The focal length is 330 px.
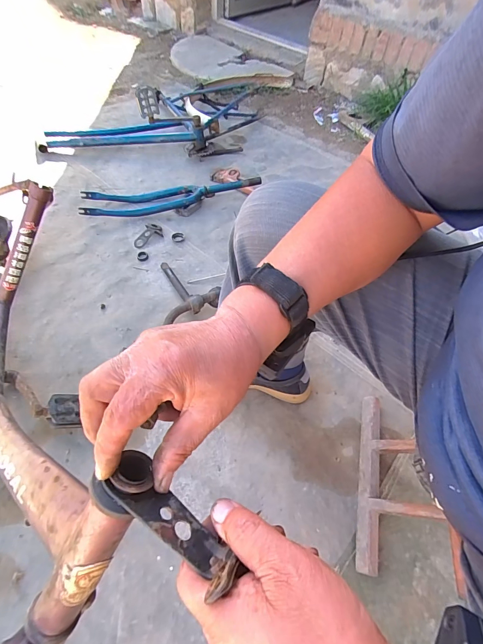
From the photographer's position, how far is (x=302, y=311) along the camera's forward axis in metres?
0.26

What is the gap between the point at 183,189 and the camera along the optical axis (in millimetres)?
1120

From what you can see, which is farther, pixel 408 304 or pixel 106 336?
pixel 106 336

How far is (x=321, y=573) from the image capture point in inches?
7.21

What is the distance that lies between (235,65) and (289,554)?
7.407 feet

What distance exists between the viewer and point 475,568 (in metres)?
0.29

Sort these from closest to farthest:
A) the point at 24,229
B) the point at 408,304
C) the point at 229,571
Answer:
the point at 229,571 < the point at 408,304 < the point at 24,229

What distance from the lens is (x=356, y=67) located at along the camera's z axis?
4.990 ft

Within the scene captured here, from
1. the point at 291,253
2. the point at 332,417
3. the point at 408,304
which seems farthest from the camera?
the point at 332,417

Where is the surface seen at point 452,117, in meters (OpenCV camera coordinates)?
(0.133, -0.129, 0.209)

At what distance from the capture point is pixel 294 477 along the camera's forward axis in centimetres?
64.9

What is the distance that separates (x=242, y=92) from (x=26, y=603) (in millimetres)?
1883

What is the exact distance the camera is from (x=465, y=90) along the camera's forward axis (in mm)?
198

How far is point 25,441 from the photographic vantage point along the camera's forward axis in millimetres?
389

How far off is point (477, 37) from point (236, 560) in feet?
1.08

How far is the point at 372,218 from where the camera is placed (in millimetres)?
274

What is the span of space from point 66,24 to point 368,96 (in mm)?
1953

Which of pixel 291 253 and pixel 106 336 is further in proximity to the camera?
pixel 106 336

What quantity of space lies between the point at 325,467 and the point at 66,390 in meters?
0.57

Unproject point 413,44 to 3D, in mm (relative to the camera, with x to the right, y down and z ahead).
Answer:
(697, -1123, 1337)

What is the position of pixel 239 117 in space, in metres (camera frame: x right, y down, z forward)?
(-0.009, -0.935, 1.511)

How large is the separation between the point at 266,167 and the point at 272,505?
46.20 inches

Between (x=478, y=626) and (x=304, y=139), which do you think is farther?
(x=304, y=139)
